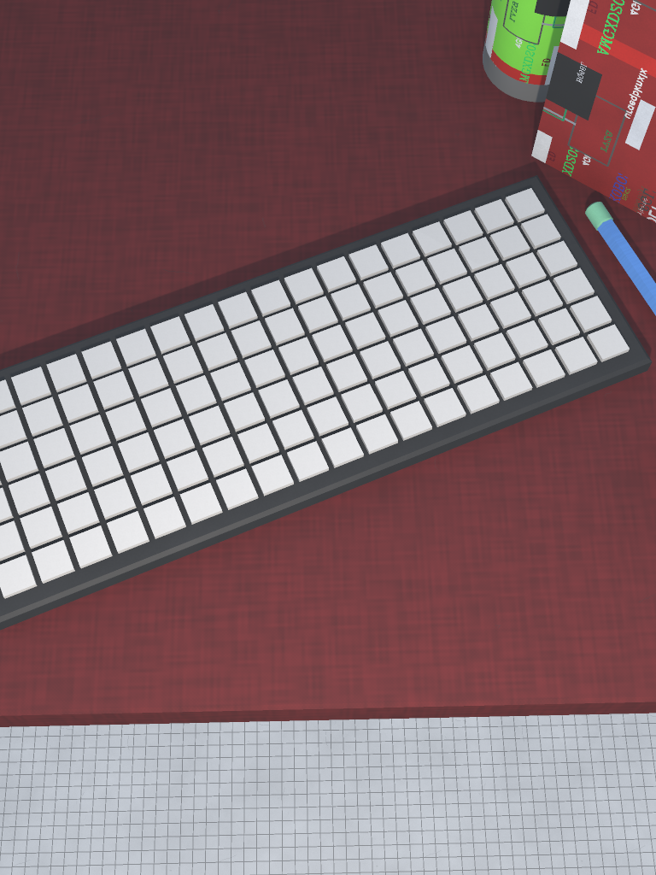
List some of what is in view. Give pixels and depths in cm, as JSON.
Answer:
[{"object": "keyboard", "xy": [294, 391], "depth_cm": 61.9}]

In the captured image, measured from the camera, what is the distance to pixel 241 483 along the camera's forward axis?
0.594 metres

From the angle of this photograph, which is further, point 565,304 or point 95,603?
point 565,304

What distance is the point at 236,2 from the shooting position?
747 millimetres

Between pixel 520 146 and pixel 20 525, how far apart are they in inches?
14.07

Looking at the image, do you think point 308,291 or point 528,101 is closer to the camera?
point 308,291

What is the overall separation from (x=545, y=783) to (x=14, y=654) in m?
0.765

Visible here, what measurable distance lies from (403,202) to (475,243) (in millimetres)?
56

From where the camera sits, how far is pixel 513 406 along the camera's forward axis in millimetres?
616

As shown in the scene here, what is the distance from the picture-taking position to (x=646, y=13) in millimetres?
567

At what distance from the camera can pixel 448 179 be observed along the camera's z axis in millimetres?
693

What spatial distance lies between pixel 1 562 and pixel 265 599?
12.8 centimetres

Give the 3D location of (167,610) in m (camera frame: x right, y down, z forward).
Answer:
(-0.078, 0.084, 0.585)

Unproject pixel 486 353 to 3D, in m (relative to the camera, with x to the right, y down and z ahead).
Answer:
(0.082, -0.044, 0.626)

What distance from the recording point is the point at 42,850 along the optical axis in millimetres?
1172

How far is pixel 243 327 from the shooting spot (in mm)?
631

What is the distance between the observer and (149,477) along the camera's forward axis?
595 mm

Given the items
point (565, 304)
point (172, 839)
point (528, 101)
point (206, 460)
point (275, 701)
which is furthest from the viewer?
point (172, 839)
